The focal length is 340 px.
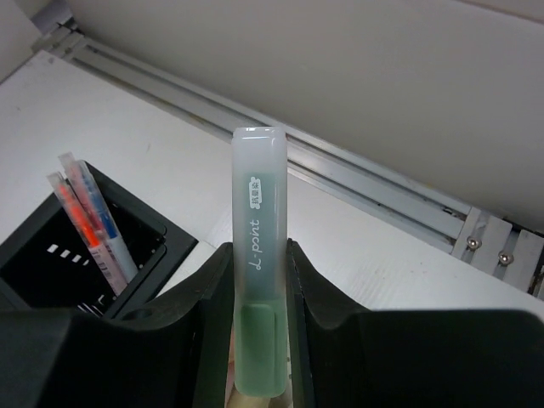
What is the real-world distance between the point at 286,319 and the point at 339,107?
27.9 centimetres

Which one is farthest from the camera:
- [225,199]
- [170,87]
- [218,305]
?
[170,87]

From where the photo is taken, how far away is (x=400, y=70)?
0.971ft

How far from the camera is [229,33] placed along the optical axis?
374 mm

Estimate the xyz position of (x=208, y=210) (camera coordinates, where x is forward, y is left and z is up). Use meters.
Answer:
(0.350, 0.068, -0.004)

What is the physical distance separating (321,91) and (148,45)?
0.272 meters

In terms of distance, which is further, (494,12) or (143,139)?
(143,139)

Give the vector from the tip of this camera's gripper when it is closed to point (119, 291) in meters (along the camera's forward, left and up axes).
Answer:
(0.091, 0.106, -0.042)

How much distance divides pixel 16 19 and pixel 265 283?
573mm

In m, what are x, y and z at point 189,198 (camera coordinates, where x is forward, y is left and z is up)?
(0.359, 0.089, 0.009)

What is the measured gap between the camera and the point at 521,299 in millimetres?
283

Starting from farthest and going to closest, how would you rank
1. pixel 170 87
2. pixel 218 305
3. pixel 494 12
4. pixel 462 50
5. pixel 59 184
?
pixel 170 87
pixel 462 50
pixel 494 12
pixel 59 184
pixel 218 305

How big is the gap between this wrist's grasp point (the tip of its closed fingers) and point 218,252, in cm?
2.4

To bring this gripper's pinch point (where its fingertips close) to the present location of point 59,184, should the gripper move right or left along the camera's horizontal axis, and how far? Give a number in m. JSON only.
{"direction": "left", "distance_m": 0.128}

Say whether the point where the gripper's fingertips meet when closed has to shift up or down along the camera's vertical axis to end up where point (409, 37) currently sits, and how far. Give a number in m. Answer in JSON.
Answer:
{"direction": "up", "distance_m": 0.158}

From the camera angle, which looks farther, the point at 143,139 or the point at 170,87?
the point at 170,87

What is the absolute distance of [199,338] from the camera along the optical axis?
0.234 feet

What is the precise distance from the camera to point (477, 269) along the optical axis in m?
0.297

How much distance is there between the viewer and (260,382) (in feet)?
0.462

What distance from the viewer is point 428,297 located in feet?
0.956

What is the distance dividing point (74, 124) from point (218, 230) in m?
0.249

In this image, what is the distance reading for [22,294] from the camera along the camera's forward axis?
0.663ft

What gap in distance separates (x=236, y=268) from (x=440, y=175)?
0.288 meters

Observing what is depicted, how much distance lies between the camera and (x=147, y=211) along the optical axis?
0.206 m

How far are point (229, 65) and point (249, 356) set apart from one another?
361mm

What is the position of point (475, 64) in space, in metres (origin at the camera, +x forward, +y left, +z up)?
(0.260, -0.158, 0.111)

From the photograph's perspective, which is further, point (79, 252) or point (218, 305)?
point (79, 252)
